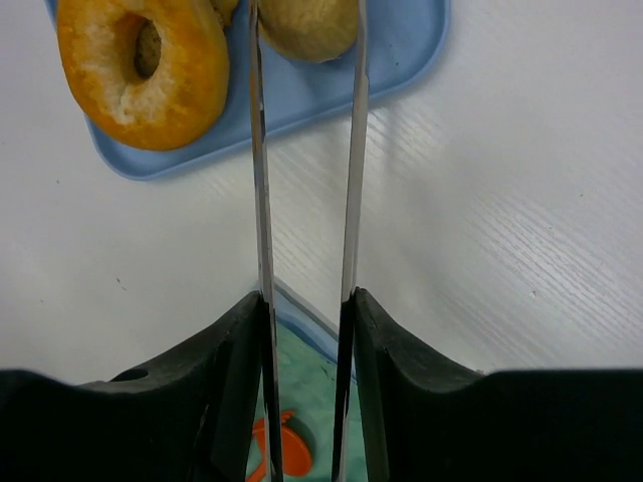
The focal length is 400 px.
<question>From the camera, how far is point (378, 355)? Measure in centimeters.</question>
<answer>8.4 centimeters</answer>
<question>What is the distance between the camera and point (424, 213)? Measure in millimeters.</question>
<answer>212 millimeters</answer>
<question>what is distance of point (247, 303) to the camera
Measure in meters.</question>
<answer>0.124 meters</answer>
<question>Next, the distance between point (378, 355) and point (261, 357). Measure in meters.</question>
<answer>0.058 meters</answer>
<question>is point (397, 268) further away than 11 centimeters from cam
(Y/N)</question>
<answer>Y</answer>
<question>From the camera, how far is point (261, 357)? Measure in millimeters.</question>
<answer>130 millimeters</answer>
